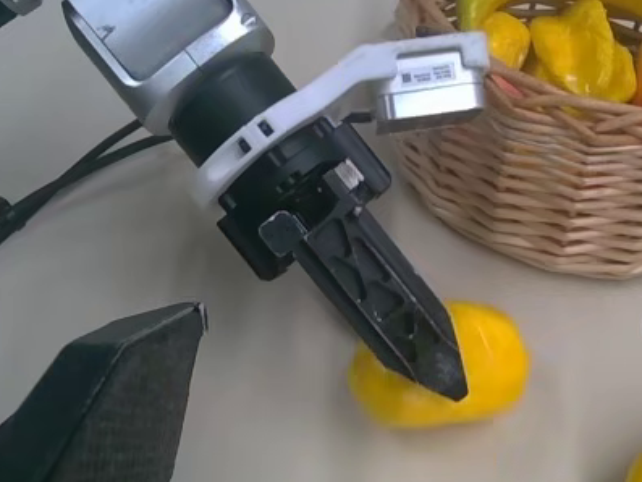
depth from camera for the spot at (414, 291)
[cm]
About 21.8 cm from the camera.
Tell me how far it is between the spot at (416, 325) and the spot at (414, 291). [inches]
Somewhere around 0.5 in.
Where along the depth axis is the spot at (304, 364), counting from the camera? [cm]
Roughly 27.9 cm.
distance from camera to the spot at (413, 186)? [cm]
Close to 34.3 cm.
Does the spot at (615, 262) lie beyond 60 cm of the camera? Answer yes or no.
No
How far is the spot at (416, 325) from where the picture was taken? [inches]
About 8.6 in.
